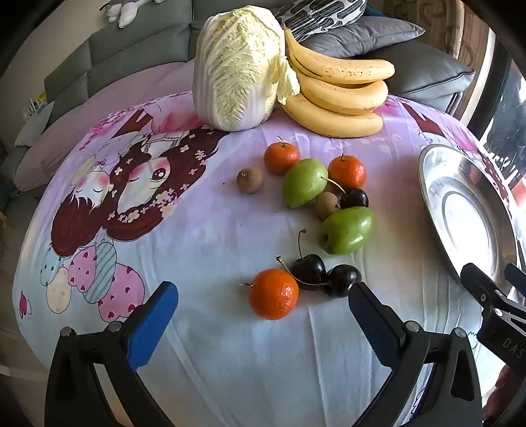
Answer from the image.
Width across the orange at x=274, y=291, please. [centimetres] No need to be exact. 3 cm
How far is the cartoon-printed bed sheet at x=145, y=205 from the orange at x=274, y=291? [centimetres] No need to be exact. 18 cm
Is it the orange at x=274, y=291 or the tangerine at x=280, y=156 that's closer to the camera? the orange
